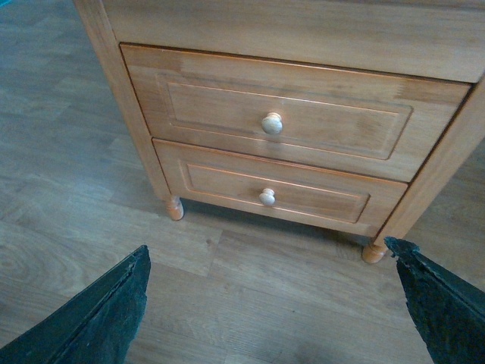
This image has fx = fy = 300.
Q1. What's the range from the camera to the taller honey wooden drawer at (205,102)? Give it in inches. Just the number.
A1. 14.8

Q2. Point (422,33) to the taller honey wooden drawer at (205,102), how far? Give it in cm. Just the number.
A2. 23.6

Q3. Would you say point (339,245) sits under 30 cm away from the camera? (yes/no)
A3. no

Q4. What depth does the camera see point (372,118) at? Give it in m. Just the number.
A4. 0.330

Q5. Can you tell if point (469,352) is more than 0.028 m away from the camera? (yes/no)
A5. yes

